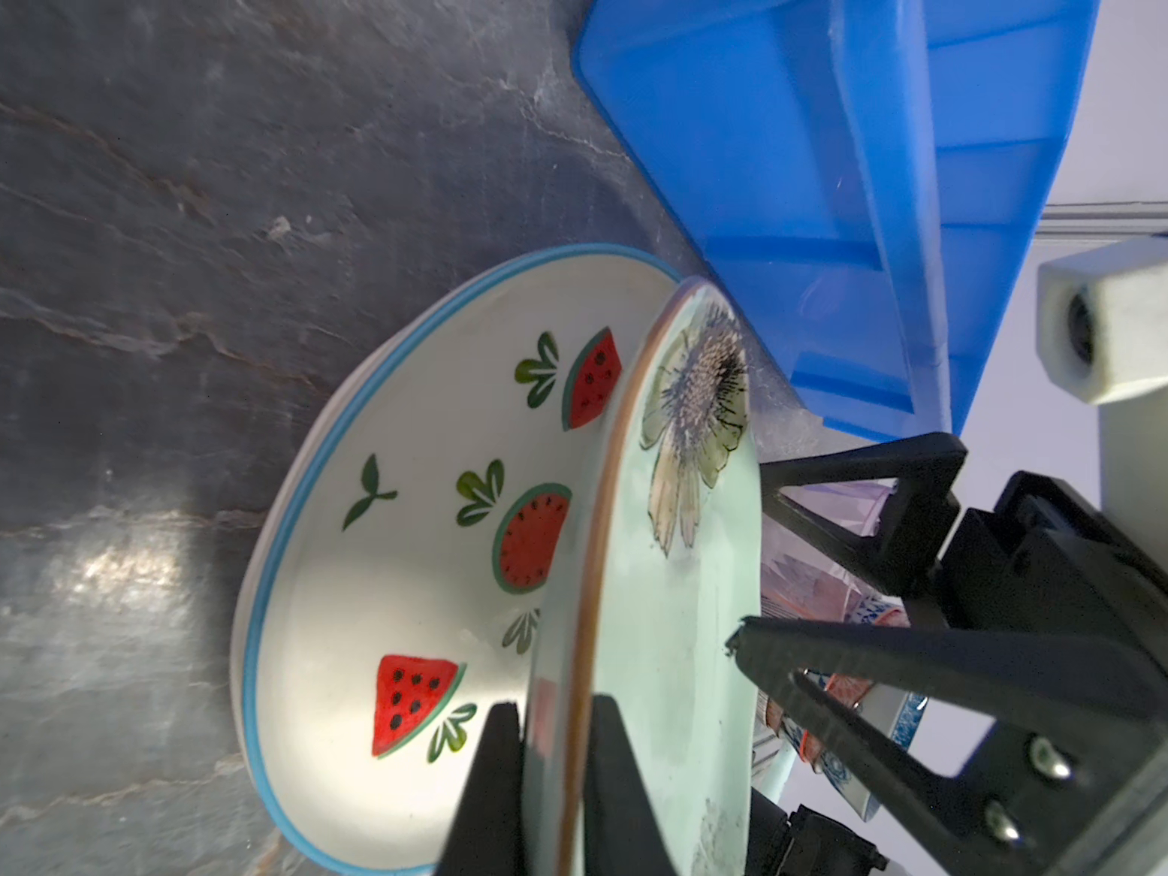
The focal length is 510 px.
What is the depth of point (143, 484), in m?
0.115
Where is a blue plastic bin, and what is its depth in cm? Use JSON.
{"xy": [880, 139], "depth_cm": 12.5}
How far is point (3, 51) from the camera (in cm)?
8.5
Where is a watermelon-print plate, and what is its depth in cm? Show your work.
Position in the image: (384, 627)
Edge pixels: (306, 854), (523, 258)
Size in the image = sqrt((523 - 306)^2 + (854 - 258)^2) = 634 px
Physical size: about 16.3 cm
Distance from the camera = focal length * physical size / size in the image = 510 * 16.3 / 634 = 13.1 cm
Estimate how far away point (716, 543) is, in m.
0.191
